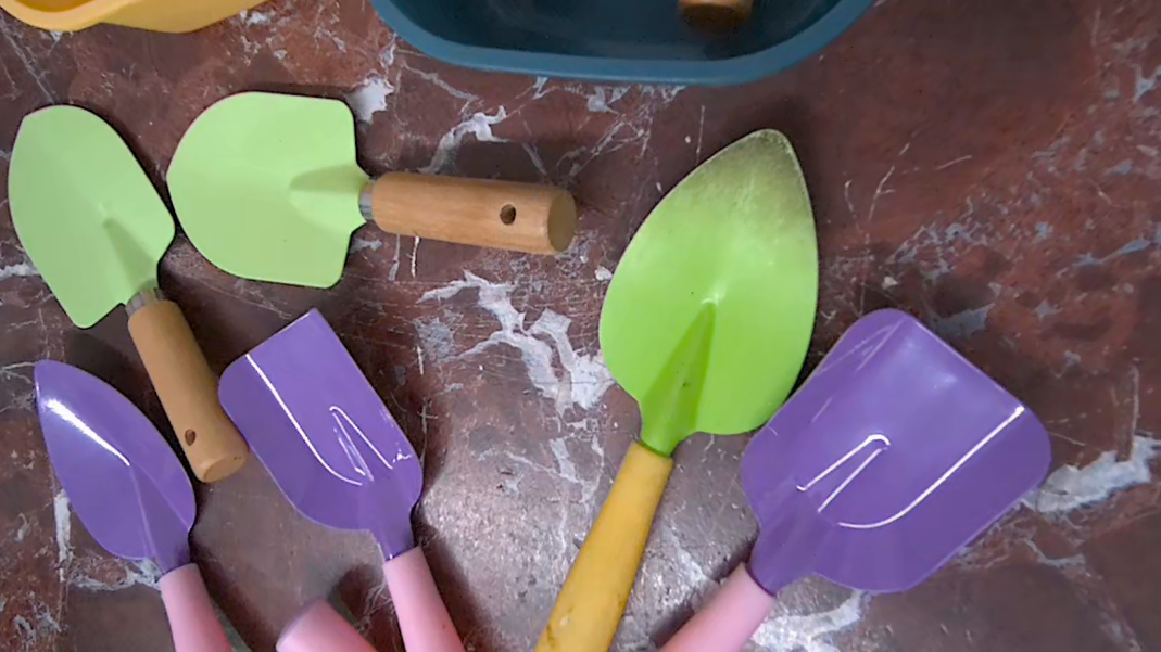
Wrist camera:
Going by the photo, to move the green shovel at pixel 715,286 to where the purple blade at pixel 904,449 is, would you go right or left?
Answer:
right
Could you check if the purple shovel at pixel 128,490 is to the left or right of the green shovel at pixel 715,286 in this image?
Answer:
left
Seen from the camera, does the purple blade at pixel 904,449 have to move closer or farther to get over to the purple shovel at pixel 128,490?
Answer:
farther
Which horizontal direction in the frame leads the purple shovel at pixel 128,490 to the blue tub at pixel 592,20?
Answer:
right
Tell me if the purple shovel at pixel 128,490 is up or down from the blue tub at pixel 592,20 in this photo.
Answer:
down
